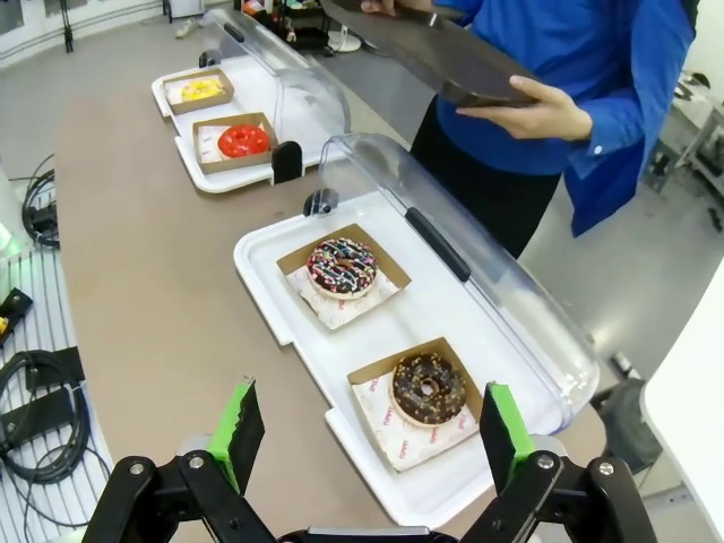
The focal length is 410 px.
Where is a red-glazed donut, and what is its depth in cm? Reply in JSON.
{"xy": [242, 140], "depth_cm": 67.8}
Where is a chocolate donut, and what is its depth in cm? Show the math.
Position in the image: (428, 387)
Endpoints: (391, 389), (464, 389)
Size in pixels = 464 − 391 = 73 px
Real size ≈ 8.9 cm
Distance from the camera = focal length × real size / size in pixels = 410 × 8.9 / 73 = 50.0 cm
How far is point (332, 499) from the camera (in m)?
0.412
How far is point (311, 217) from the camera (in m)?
0.609
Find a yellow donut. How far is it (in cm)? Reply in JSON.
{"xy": [199, 89], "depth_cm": 78.1}
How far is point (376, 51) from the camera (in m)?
3.077
